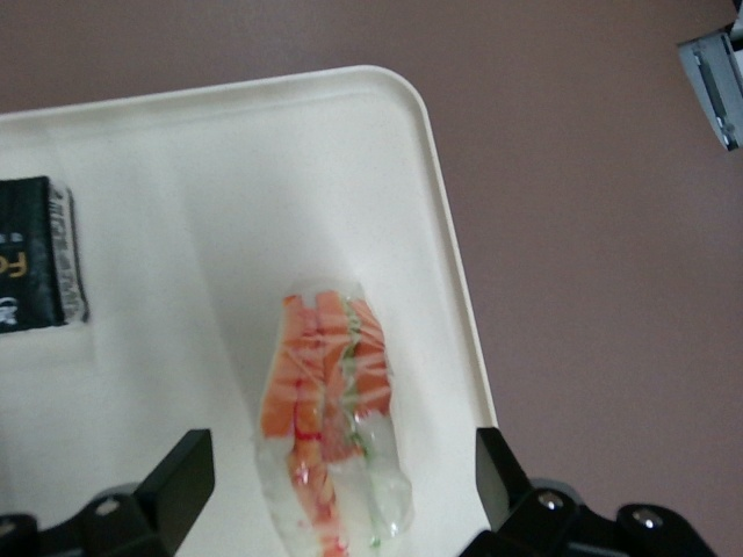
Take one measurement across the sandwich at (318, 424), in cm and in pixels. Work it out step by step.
Real size: about 5.2 cm
Endpoints: (260, 435), (389, 412)
Apparent size = sqrt((389 - 260)^2 + (435 - 412)^2) = 131 px
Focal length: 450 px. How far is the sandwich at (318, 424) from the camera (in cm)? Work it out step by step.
Depth = focal length * real size / apparent size = 450 * 5.2 / 131 = 17.9 cm
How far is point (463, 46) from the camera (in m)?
0.273
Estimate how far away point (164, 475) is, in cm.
11.1
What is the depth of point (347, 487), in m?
0.180
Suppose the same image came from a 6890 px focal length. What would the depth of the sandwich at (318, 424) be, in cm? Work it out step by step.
Depth = focal length * real size / apparent size = 6890 * 5.2 / 131 = 273.5 cm
